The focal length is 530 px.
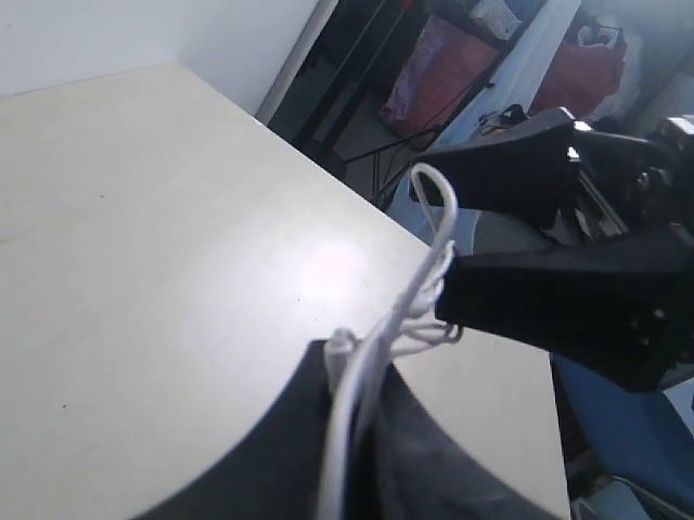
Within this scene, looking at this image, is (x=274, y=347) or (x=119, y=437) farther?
(x=274, y=347)

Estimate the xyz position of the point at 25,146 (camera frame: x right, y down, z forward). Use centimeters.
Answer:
(-29.6, -8.2, 50.0)

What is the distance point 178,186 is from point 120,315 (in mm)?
202

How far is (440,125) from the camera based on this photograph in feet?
7.83

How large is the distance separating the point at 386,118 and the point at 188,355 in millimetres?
3540

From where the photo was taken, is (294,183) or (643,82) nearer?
(294,183)

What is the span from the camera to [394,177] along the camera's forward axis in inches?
101.23

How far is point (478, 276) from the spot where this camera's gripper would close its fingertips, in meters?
0.06

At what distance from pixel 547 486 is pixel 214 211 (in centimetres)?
45.4

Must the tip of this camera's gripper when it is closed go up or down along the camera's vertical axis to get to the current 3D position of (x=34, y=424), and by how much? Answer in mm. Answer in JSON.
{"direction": "down", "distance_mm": 82}

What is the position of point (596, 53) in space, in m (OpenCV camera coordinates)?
(1.454, -1.051, 3.111)

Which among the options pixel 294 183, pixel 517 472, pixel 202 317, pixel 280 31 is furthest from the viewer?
pixel 280 31

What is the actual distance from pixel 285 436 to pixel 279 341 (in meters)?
0.43

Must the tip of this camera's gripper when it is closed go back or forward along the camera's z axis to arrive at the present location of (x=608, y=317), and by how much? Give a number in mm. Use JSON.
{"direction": "forward", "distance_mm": 36}

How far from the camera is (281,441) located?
0.08 meters

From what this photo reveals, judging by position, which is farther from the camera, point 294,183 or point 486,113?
point 486,113

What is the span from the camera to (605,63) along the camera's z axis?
308.4 cm

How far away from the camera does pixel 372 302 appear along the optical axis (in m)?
0.63

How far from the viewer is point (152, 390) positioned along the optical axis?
38.7cm

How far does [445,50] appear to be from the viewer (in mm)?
3506

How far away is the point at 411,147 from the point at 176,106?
6.888 feet

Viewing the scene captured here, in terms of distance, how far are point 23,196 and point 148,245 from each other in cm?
10.6

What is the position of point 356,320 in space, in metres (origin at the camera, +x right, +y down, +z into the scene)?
(0.013, 0.093, 0.587)

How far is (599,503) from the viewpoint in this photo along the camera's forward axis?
138.4 cm

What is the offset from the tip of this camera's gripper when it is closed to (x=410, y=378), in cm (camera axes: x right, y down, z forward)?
(6.8, 11.9, 44.6)

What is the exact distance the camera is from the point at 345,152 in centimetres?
304.1

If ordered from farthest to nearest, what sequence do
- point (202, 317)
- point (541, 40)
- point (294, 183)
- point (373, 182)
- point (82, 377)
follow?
point (373, 182) > point (541, 40) > point (294, 183) > point (202, 317) > point (82, 377)
